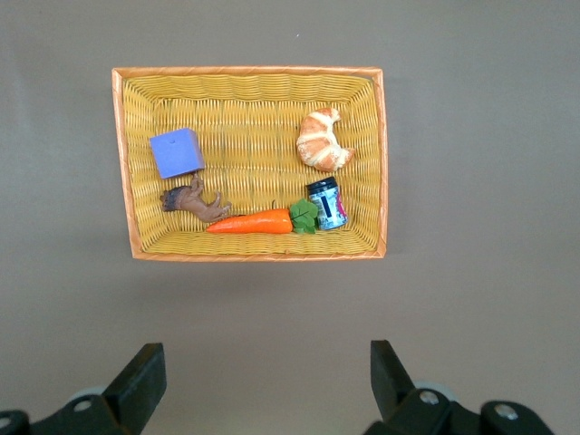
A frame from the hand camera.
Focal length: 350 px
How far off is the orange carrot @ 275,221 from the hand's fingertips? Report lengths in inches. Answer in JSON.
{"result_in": 15.6}
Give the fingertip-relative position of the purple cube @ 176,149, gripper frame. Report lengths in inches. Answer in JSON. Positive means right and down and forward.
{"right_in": -6.1, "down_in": -4.7, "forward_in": 14.2}
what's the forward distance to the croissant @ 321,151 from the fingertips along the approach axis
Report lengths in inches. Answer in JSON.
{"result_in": 15.2}
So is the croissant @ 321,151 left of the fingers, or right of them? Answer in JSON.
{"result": "right"}
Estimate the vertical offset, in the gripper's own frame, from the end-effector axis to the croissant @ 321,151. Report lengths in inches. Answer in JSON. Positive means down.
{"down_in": -4.6}
